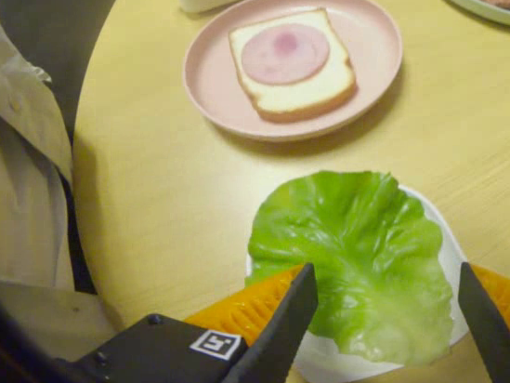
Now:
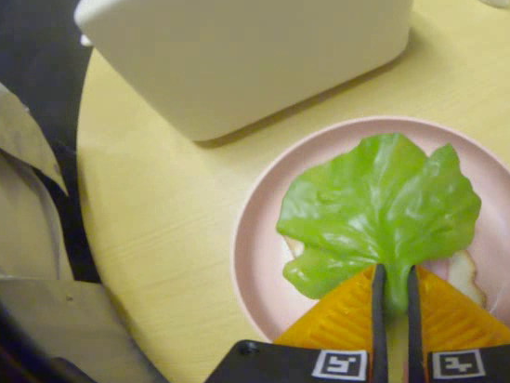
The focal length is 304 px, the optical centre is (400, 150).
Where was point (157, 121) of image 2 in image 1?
[171, 15]
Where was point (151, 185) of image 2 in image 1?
[156, 43]
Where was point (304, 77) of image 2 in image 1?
out of view
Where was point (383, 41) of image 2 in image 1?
out of view
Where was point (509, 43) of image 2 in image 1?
out of view
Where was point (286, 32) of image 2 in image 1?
out of view
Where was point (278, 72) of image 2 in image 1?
out of view
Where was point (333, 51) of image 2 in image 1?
out of view
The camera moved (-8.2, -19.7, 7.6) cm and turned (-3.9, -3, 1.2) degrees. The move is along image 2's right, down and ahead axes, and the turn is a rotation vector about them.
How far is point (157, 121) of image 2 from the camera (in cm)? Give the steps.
In image 1: (171, 15)
Lens distortion: too large to triangulate
Estimated depth ~ 21.3 cm
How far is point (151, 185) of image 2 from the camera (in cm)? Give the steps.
In image 1: (156, 43)
Lens distortion: too large to triangulate
Estimated depth ~ 19.0 cm
